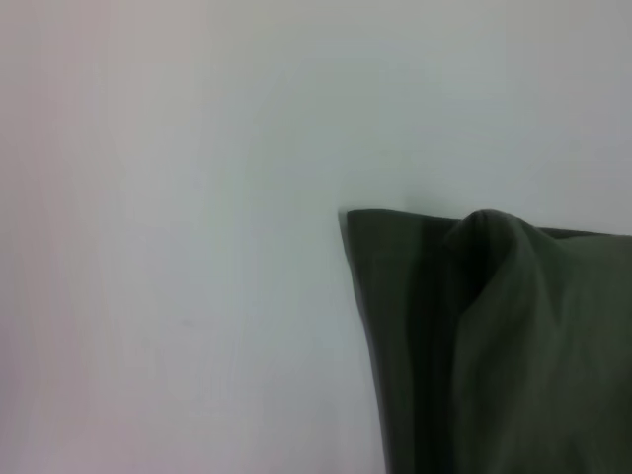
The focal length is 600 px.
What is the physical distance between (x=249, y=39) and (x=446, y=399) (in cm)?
15.4

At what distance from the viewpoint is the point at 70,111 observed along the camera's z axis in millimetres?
190

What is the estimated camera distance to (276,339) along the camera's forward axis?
19.7cm

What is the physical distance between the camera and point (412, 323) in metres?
0.223

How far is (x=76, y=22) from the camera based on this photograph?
0.201 metres

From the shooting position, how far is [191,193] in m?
0.200

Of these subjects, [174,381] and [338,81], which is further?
[338,81]

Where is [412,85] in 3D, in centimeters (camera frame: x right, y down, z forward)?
(4.6, -7.0, 27.1)

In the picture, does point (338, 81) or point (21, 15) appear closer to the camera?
point (21, 15)

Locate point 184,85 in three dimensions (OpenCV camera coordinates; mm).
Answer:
(-44, -55, 213)

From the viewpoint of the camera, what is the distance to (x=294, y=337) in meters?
0.200

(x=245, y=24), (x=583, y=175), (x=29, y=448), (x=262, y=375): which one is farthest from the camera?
(x=583, y=175)

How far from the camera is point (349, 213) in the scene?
227mm

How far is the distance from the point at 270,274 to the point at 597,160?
8.14 inches

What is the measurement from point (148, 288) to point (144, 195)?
0.101 feet

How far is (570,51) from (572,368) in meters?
0.192

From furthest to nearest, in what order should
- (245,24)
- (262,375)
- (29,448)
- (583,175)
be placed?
1. (583,175)
2. (245,24)
3. (262,375)
4. (29,448)

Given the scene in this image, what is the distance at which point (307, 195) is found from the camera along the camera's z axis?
223 mm

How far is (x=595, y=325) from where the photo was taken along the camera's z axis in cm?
25.6

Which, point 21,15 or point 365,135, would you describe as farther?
point 365,135

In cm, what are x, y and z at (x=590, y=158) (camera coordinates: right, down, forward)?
(14.6, -4.3, 31.6)

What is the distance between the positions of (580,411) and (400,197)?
0.111 m

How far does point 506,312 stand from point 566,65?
7.28 inches
